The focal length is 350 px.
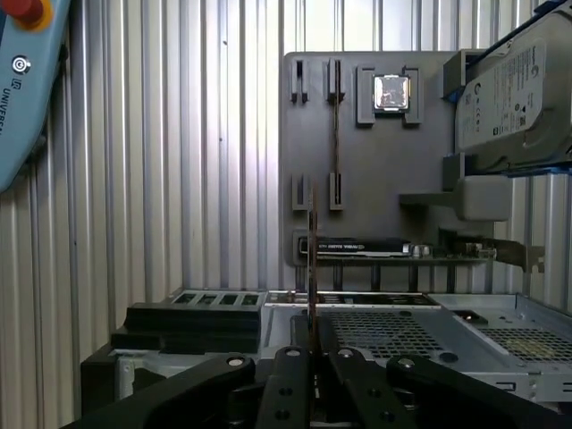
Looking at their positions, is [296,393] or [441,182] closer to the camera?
[296,393]

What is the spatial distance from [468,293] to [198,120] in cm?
33.1

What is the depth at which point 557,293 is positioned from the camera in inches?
14.34

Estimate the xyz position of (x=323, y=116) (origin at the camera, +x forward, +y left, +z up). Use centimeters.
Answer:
(35.1, -3.7, 10.1)

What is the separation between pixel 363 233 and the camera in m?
0.354

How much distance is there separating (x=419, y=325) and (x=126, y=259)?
28.7 centimetres

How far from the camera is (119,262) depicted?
0.365 m

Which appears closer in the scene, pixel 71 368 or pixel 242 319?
pixel 242 319

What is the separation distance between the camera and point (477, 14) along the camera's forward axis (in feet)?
1.156

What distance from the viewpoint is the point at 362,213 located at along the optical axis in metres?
0.354

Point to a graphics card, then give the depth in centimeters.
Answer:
(375, 248), 28.5 centimeters

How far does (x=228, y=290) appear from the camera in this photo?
36.0cm

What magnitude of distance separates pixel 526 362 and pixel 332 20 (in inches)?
13.22

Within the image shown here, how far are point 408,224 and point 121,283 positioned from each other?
0.301 meters

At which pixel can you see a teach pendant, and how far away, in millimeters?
(27, 80), 320 millimeters

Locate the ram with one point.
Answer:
(312, 251)

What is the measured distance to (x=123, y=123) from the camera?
36.0 cm

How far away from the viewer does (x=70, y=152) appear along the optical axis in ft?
1.186

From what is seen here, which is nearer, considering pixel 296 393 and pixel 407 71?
pixel 296 393

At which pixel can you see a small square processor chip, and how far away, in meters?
(392, 92), 0.338 meters

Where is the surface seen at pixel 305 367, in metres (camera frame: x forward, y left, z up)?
(0.107, -0.006, -0.046)
